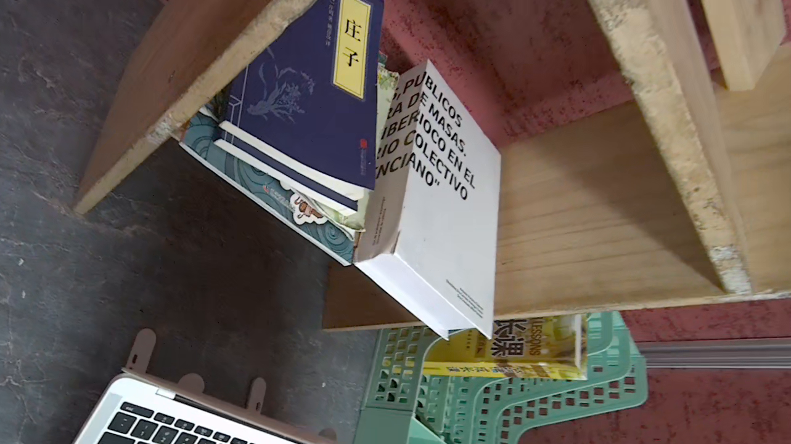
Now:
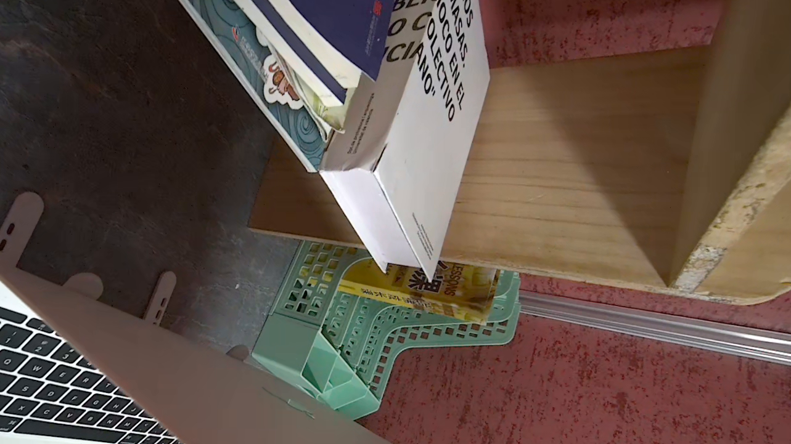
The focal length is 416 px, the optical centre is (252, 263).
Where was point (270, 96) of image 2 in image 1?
[299, 220]
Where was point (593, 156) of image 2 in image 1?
[613, 194]
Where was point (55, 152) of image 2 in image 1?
[160, 296]
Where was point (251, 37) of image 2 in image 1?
[278, 187]
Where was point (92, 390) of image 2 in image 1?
out of view
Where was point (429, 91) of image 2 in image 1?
[432, 183]
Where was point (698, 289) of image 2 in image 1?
[757, 289]
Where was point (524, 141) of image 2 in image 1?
[547, 198]
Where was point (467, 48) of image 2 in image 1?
[463, 141]
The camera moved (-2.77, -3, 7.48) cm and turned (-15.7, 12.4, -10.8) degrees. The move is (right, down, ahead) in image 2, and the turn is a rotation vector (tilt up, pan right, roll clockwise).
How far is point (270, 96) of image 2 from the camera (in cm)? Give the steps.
Same point in image 1: (299, 220)
Lens distortion: small, but non-square pixels can throw off triangulation
Estimated depth ≈ 22.9 cm
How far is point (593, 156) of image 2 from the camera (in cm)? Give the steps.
Same point in image 1: (613, 194)
Lens distortion: small
Without the rotation = (613, 194) rotated by (15.7, -12.4, 10.8) degrees = (509, 146)
Parallax in x = 509 - 593 = -84 px
Pixels from centre = 509 - 252 = 257 px
Depth = (focal length · move right - pixels from centre · move ahead) / parallax = (416 · (-2.77) - 257 · 7.48) / (-84) = (-1152.32 - 1922.36) / (-84) = -3074.68 / (-84) = 36.6 cm
